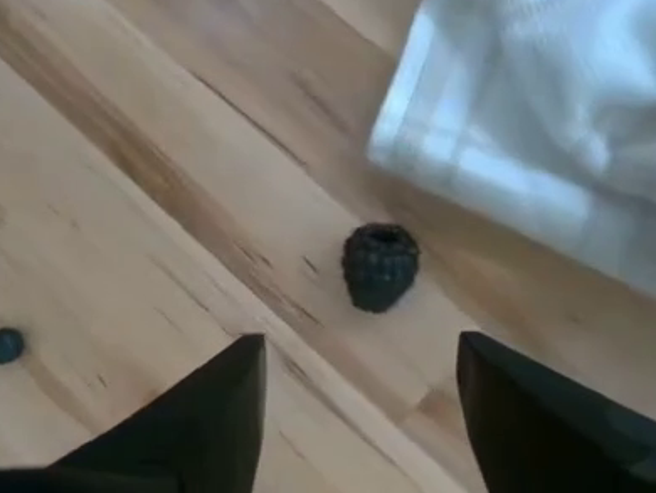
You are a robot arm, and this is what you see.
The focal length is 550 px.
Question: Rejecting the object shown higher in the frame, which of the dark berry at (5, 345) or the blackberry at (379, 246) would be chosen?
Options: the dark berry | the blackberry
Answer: the dark berry

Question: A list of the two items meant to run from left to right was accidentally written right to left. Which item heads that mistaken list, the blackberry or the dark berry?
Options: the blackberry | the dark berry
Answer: the blackberry

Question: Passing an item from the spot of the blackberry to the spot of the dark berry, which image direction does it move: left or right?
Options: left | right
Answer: left

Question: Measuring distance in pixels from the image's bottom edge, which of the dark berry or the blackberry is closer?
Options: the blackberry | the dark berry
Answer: the dark berry

